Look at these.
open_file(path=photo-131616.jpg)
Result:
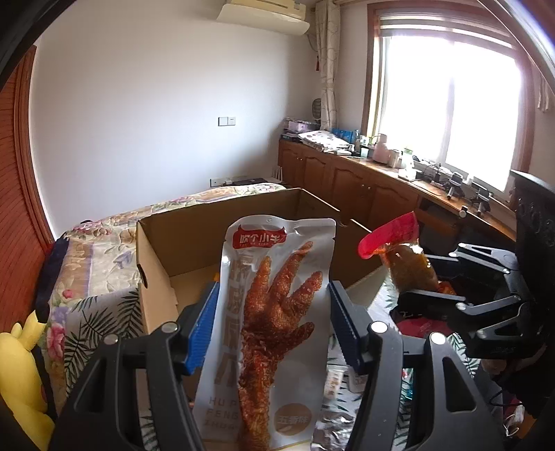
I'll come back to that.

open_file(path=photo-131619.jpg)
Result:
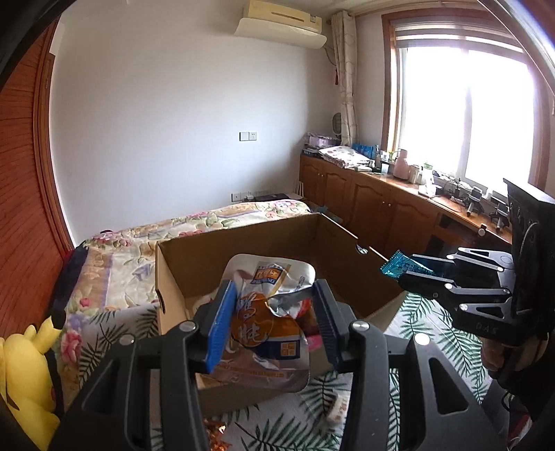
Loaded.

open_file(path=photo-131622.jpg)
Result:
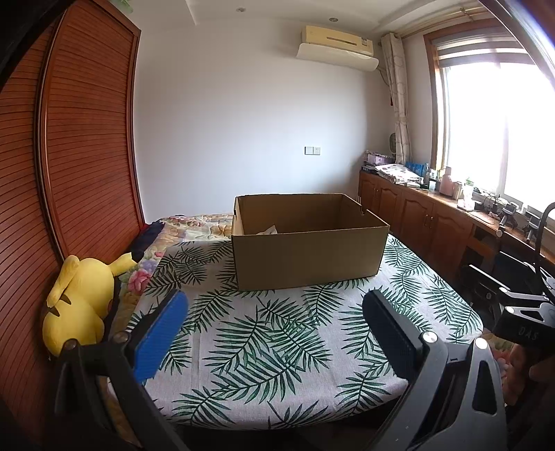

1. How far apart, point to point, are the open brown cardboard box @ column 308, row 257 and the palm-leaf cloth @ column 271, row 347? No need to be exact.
17 centimeters
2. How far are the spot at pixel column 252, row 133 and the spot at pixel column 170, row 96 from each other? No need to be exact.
97 centimeters
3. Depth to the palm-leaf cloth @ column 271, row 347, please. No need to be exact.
28 centimeters
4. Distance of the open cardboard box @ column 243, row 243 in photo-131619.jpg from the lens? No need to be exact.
36 centimeters
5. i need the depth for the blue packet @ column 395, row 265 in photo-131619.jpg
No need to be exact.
18 centimeters
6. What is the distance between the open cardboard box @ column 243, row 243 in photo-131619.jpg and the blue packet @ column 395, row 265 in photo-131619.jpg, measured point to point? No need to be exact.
25 centimeters
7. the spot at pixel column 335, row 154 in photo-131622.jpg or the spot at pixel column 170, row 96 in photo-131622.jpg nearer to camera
The spot at pixel column 170, row 96 in photo-131622.jpg
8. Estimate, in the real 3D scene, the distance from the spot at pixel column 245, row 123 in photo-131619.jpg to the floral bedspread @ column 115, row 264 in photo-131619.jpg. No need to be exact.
161 centimeters
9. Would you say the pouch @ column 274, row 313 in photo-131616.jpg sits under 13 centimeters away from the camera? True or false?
True
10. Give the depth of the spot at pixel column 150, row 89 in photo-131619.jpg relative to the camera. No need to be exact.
125 centimeters
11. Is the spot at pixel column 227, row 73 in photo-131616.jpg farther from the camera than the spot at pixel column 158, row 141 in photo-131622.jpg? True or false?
False
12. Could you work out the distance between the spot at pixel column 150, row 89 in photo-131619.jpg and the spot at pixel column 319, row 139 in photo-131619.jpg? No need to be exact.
163 centimeters
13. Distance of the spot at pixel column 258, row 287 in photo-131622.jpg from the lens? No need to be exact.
39 centimeters
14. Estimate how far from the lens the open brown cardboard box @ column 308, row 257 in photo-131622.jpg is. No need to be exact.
38 centimeters
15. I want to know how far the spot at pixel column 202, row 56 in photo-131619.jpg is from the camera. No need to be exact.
130 centimeters
